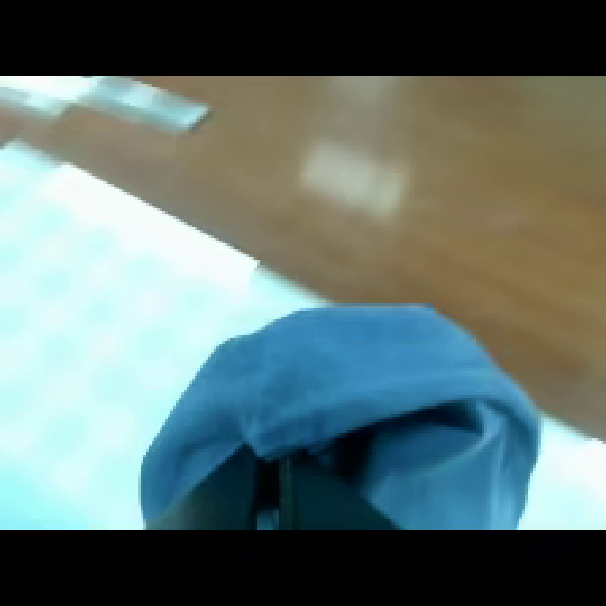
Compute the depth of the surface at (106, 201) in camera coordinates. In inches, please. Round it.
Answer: Roughly 31 in.
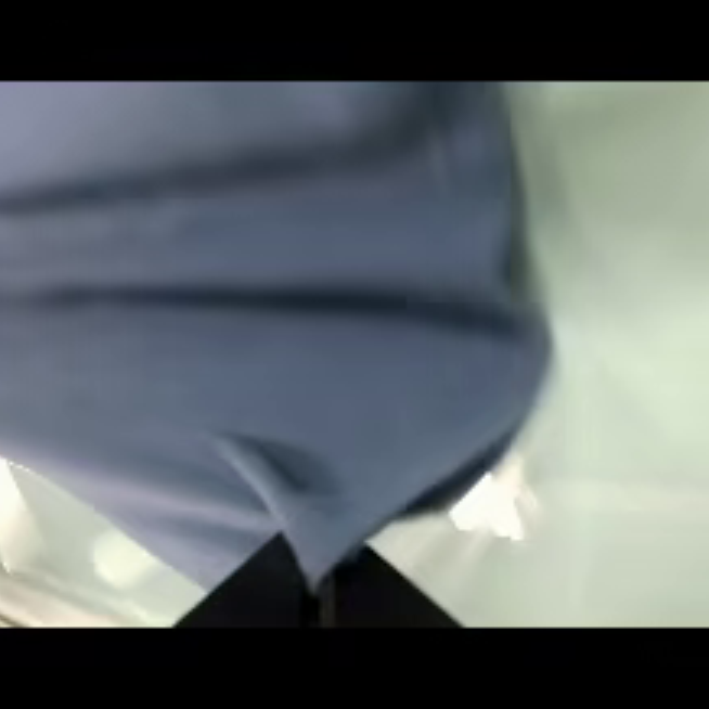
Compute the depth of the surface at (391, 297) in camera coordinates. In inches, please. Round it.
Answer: Roughly 9 in.
